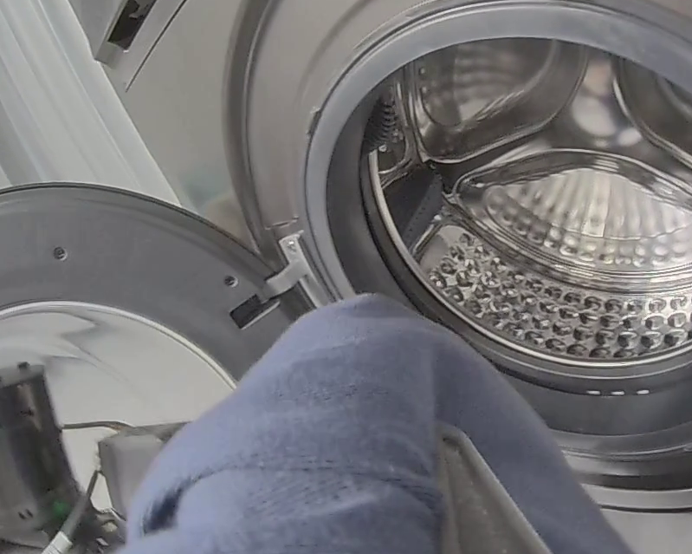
1. distance camera pixel (585, 130)
Report lengths in mm.
~437 mm.
2. Give me the depth of pixel (672, 114). Report lengths in mm.
~360 mm.
3. Camera-wise, pixel (585, 55) or pixel (552, 117), which is closer?
Pixel (585, 55).
4. Pixel (197, 387) or pixel (378, 113), farther from camera?
Pixel (197, 387).
